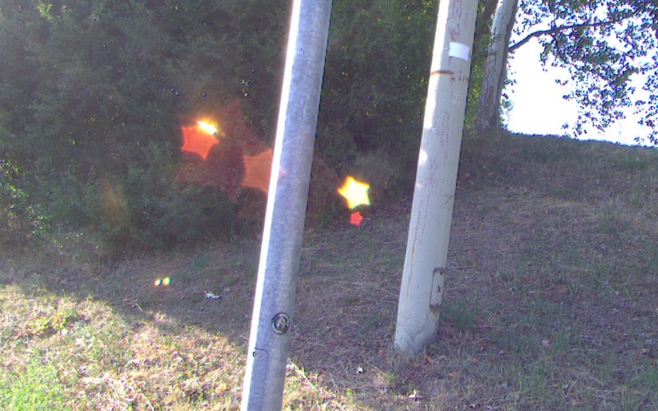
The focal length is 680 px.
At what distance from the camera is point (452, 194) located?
565 cm

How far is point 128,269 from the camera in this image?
8942 mm

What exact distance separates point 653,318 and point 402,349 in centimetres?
243

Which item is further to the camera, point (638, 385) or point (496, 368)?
point (496, 368)

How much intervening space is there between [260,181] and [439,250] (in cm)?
477

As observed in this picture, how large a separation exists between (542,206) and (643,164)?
2.55m

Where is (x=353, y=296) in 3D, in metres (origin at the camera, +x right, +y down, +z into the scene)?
(0.25, 0.87, 6.80)

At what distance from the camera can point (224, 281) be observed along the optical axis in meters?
7.78

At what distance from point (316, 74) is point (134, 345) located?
4.41 meters

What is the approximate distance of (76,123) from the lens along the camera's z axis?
9815 mm

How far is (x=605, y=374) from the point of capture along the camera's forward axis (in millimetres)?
4962

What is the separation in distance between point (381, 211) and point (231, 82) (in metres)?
2.69

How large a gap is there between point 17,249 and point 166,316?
4616 mm

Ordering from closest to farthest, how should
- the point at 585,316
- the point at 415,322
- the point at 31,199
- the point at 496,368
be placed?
1. the point at 496,368
2. the point at 415,322
3. the point at 585,316
4. the point at 31,199

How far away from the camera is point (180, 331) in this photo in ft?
22.2

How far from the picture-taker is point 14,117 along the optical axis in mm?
9847

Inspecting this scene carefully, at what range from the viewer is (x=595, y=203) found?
9.61 m

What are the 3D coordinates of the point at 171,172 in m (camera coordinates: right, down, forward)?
(-1.92, -0.38, 9.13)

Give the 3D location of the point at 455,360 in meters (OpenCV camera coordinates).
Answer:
(1.02, 1.21, 5.37)

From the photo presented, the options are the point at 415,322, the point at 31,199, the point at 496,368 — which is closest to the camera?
the point at 496,368

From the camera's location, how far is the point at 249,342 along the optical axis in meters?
6.25

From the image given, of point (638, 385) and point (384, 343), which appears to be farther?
point (384, 343)
